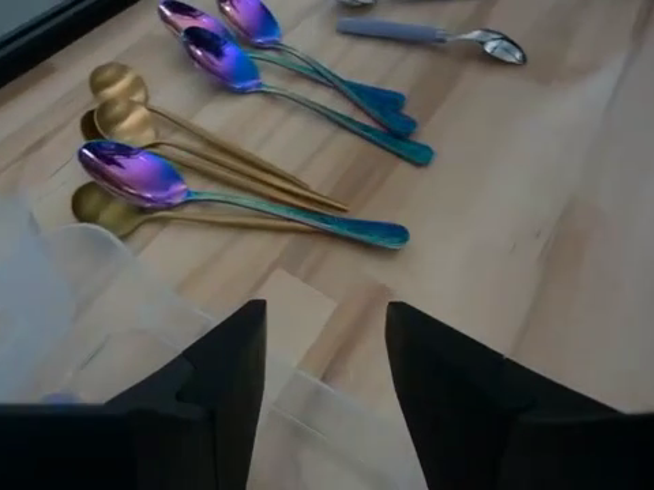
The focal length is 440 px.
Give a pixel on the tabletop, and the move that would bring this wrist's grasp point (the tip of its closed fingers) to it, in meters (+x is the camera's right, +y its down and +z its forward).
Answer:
[563,272], offset (0.145, -0.003, 0.176)

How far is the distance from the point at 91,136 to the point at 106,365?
147 millimetres

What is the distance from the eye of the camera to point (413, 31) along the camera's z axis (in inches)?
15.41

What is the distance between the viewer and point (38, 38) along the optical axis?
0.318 m

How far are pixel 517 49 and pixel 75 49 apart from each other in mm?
370

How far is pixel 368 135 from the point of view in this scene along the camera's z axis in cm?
32.3

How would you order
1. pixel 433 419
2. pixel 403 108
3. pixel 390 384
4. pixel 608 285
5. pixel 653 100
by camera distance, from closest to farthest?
pixel 433 419
pixel 390 384
pixel 608 285
pixel 403 108
pixel 653 100

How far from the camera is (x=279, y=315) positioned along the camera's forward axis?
247 mm

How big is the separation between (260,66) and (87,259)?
20.5cm

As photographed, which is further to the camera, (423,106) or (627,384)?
(423,106)

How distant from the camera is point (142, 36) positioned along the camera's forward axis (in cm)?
35.5

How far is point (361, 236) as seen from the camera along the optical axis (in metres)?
0.271

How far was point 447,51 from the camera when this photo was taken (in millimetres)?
391

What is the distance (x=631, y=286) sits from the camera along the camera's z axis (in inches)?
11.31

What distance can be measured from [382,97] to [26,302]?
0.277m

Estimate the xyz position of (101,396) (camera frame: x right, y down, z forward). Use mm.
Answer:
(-112, 76, 210)

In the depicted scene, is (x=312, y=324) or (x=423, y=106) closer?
(x=312, y=324)

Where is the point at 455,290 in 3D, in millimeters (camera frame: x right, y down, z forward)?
(76, 27, 269)
